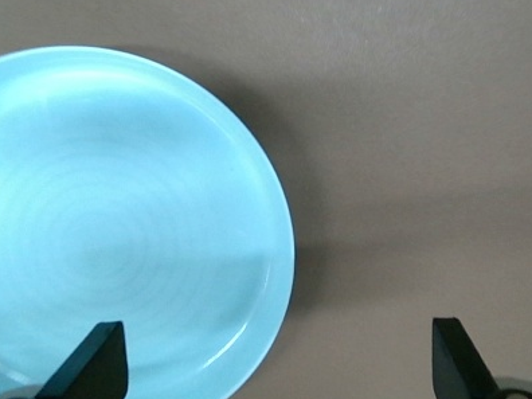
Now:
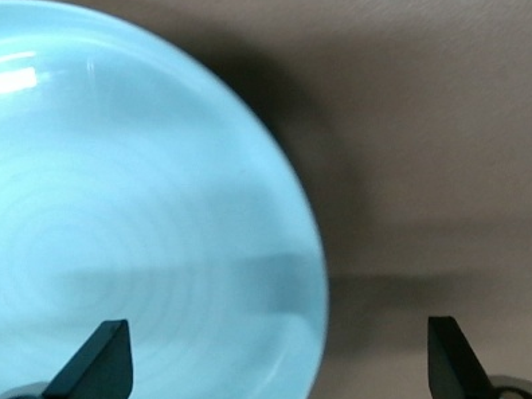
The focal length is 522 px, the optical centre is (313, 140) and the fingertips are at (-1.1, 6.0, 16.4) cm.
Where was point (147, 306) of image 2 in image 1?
[155, 276]
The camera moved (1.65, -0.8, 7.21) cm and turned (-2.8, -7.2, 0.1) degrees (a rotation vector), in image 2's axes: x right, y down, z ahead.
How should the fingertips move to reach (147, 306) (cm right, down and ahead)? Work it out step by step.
Same point in image 1: (155, 276)
Lens distortion: small
With the camera's turn undone = (155, 276) rotated by (2.8, 7.2, -0.1) degrees = (226, 246)
Disparity in x = 226 - 147 = 79 px
Pixels from centre = 226 - 313 = -87 px
Depth = (focal length * move right - pixels from centre * move ahead) / disparity = (522 * 1.65 - (-87) * 7.21) / 79 = (861.3 - (-627.27)) / 79 = 1488.57 / 79 = 18.8 cm
Right of the camera = (x - centre x) * depth / focal length = (147 - 313) * 18.8 / 522 = -6.0 cm
Down from the camera = (y - centre y) * depth / focal length = (306 - 140) * 18.8 / 522 = 6.0 cm
Offset = (right, down, depth) - fingertips = (-6.0, 6.0, 18.8) - (-1.1, 6.0, 16.4) = (-4.9, 0.0, 2.4) cm
Between the fingers? no
